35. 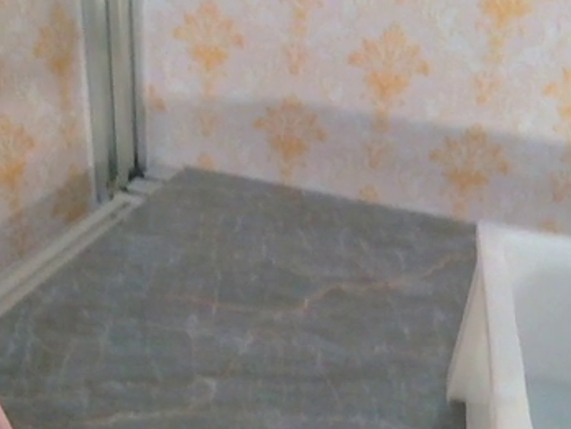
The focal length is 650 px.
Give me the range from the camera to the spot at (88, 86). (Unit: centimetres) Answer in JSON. {"result_cm": 52.1}
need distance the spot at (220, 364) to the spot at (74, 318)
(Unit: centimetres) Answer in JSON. {"result_cm": 8.6}
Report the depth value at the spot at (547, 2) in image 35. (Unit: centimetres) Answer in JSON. {"result_cm": 43.8}
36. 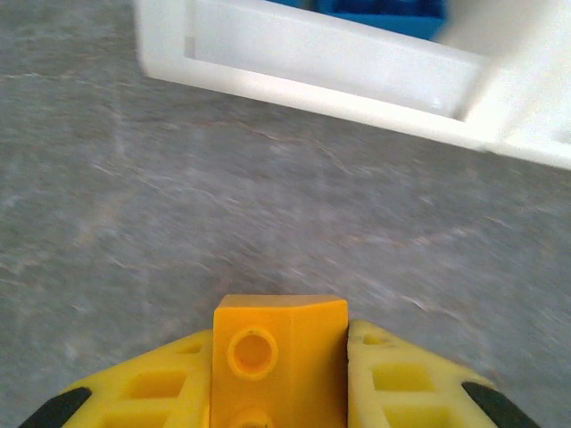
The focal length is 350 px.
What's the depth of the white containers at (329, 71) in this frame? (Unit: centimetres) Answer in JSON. {"result_cm": 10.8}
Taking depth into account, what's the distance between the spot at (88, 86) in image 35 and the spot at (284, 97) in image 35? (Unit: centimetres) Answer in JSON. {"result_cm": 15.6}
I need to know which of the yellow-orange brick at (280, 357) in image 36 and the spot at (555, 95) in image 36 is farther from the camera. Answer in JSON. {"result": "spot at (555, 95) in image 36"}
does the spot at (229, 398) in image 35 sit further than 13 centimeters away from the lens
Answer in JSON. {"result": true}
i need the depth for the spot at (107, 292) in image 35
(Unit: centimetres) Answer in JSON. {"result_cm": 36.4}
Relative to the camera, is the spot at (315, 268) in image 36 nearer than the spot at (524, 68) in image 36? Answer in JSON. {"result": false}
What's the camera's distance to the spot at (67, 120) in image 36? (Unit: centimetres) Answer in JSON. {"result_cm": 13.4}
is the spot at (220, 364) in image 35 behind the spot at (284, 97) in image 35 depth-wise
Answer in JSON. {"result": false}
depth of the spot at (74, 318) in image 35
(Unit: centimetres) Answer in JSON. {"result_cm": 33.9}
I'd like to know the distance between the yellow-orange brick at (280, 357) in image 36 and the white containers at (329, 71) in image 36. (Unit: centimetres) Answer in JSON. {"result_cm": 8.4}
